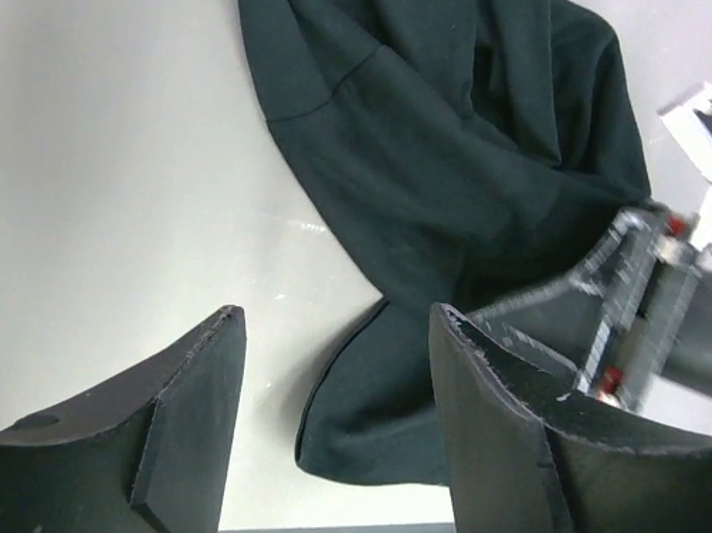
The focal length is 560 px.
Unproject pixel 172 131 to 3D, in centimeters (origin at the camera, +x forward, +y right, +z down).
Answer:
(26.7, -9.0, -6.7)

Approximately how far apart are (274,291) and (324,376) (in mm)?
61

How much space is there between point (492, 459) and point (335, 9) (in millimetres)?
254

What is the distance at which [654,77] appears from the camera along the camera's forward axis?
0.394 metres

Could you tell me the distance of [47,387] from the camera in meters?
0.269

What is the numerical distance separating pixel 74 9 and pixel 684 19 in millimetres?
399

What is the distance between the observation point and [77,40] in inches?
9.51

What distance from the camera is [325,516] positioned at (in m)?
0.357

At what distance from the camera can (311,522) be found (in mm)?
353

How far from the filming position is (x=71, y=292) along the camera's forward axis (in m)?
0.264

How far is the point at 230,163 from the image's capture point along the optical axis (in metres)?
0.283

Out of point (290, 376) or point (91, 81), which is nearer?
point (91, 81)

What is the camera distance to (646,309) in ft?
0.829

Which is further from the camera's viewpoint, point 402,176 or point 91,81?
point 402,176

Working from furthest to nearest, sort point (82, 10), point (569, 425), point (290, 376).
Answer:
point (290, 376)
point (82, 10)
point (569, 425)

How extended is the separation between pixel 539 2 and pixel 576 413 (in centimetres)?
29.6

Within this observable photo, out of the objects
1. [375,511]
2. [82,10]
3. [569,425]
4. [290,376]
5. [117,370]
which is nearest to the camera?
[569,425]

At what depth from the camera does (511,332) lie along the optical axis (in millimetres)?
293

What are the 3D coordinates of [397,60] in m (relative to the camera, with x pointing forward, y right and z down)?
(0.292, 0.022, -0.110)

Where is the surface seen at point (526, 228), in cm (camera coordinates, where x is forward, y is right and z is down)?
(33.4, 10.2, -2.2)

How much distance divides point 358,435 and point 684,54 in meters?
0.354

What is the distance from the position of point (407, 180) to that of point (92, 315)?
0.179m

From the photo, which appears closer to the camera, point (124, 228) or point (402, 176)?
point (124, 228)
